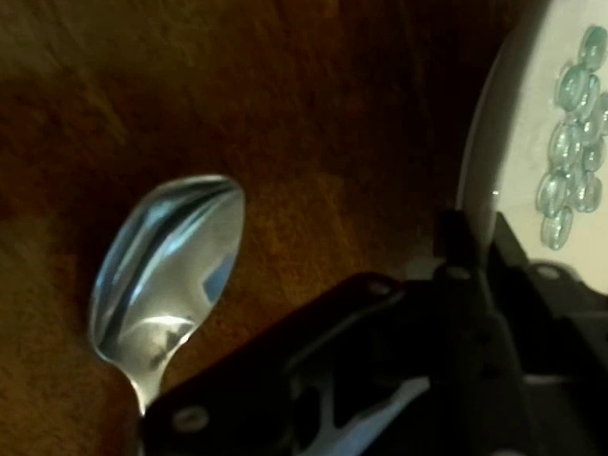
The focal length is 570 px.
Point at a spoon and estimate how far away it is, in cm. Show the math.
Pixel: (176, 245)
Edge pixels: (107, 362), (224, 177)
Apparent span = √((224 - 107)² + (362 - 177)²) = 219 px
Real span ≈ 5.7 cm
Distance = focal length · real span / apparent span = 570 · 5.7 / 219 = 14.8 cm
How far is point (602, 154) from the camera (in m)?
0.254
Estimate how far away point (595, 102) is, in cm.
23.7
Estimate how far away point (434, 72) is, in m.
0.223
